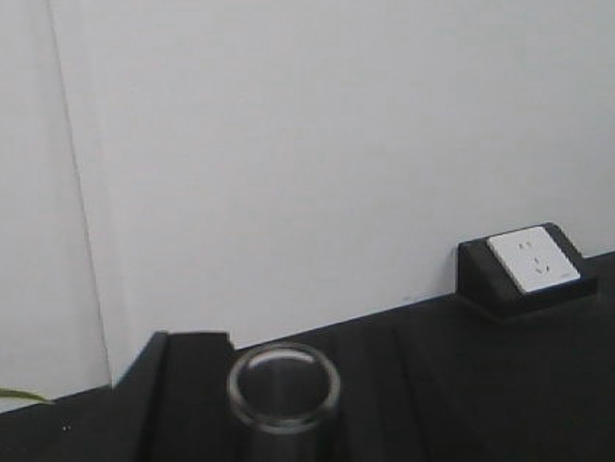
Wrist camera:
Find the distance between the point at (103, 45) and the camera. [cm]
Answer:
66
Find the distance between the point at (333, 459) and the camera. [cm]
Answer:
9
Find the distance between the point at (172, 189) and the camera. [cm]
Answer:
73
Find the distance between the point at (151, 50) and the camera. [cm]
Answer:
68
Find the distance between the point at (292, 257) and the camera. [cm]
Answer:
82
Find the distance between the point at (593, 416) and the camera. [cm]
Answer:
69
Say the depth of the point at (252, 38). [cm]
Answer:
72
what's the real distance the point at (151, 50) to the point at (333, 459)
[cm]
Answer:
64
